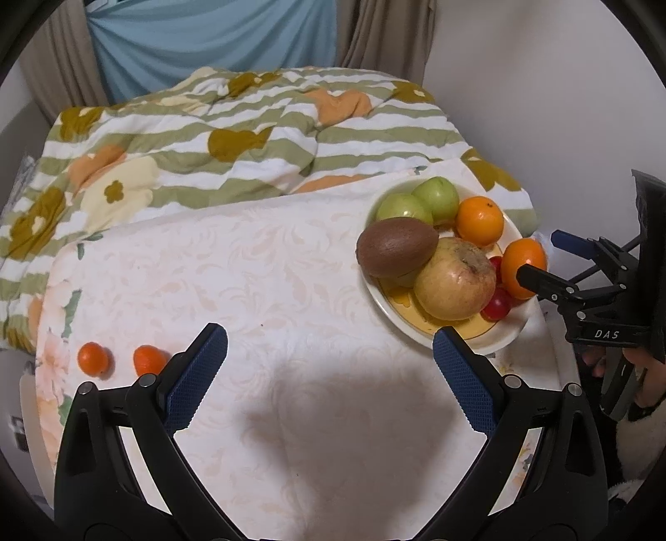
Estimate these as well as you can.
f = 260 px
How far back from the lens is point column 217, row 438 (cm)? Reply in plain English.
About 16cm.
Which is closest to the camera between point column 465, row 62 and point column 327, row 343? Reply in plain English.
Looks like point column 327, row 343.
Range to point column 297, row 410 (cm)? Reply in plain English.
Around 18cm.
